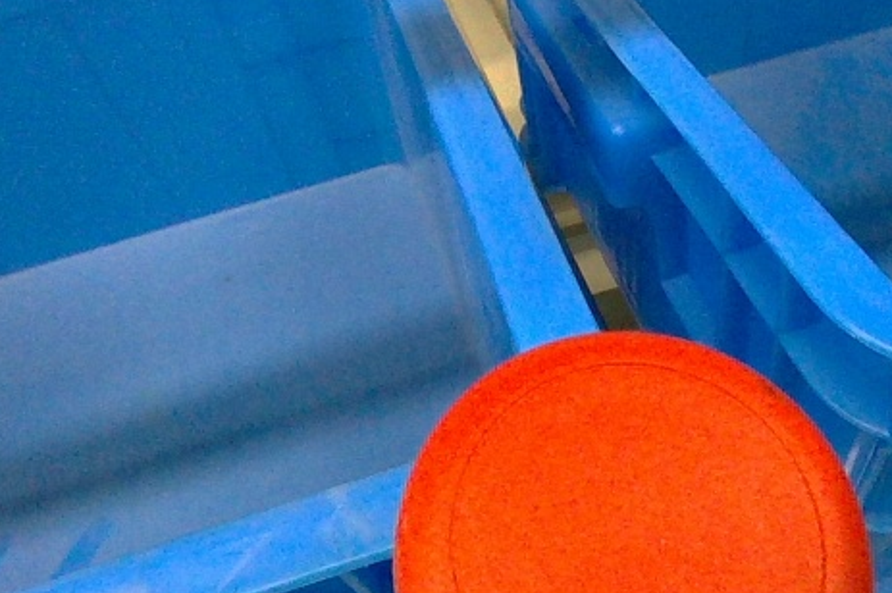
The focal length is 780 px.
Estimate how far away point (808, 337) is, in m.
0.157
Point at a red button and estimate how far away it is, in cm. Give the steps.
Location: (636, 559)
Edges: (395, 557), (871, 557)
Span in pixels = 871 - 395 = 476 px
Actual span ~ 3.9 cm
Depth = focal length * actual span / span in pixels = 780 * 3.9 / 476 = 6.4 cm
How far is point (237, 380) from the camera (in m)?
0.366
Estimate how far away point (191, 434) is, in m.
0.353
